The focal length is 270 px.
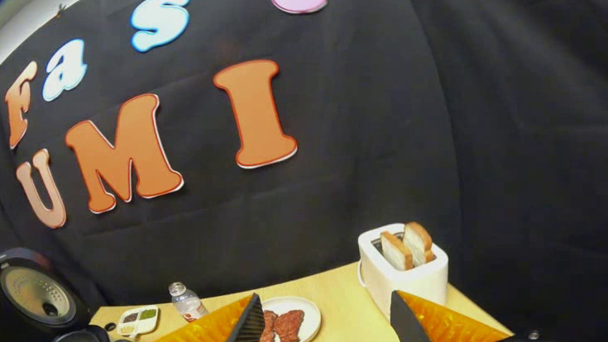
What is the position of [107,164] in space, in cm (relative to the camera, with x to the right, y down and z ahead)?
(-57.3, -2.7, 61.5)

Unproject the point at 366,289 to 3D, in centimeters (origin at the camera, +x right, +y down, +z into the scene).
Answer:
(14.5, 32.1, 56.2)

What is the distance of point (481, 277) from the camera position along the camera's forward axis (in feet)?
2.164

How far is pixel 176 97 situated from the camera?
24.24 inches

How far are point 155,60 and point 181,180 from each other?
38.7 cm

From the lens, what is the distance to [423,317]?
0.322ft

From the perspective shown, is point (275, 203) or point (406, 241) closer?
point (406, 241)

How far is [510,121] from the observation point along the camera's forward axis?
1.627 ft

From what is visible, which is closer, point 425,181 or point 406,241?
point 406,241

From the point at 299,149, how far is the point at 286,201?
6.36 inches

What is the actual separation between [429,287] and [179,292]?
48.4cm

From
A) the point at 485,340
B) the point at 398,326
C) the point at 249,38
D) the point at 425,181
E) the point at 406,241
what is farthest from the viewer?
the point at 425,181

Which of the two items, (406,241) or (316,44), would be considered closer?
(406,241)

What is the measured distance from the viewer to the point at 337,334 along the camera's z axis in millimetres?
430

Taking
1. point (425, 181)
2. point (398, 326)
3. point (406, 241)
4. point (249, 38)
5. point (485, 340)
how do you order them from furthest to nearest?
point (425, 181) > point (249, 38) > point (406, 241) > point (398, 326) > point (485, 340)

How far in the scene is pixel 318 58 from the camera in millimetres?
643

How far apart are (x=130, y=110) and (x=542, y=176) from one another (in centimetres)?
107.1

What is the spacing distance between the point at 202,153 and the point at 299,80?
0.329m

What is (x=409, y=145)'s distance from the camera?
0.707 meters

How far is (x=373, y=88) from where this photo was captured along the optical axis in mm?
668

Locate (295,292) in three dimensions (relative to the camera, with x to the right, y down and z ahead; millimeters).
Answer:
(-27, 363, 636)

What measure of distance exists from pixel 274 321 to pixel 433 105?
77.6 cm

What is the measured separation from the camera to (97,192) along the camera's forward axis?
627 millimetres
